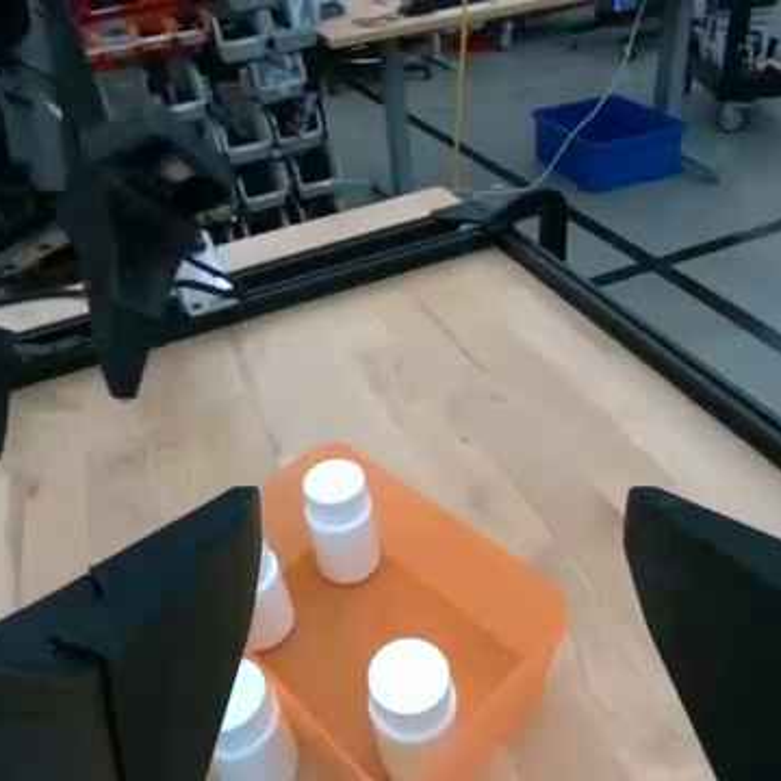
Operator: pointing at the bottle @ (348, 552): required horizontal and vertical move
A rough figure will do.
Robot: The move is 3 centimetres left and 18 centimetres down.
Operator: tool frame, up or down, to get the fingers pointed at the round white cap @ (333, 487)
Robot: For pointing at the round white cap @ (333, 487), the required vertical shift in the tool frame is down.
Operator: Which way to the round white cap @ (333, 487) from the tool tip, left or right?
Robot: I'm going with left.
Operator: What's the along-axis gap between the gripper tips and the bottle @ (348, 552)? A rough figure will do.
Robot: Around 26 centimetres forward.
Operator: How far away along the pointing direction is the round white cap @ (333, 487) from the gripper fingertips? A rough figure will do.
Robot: Approx. 26 centimetres.
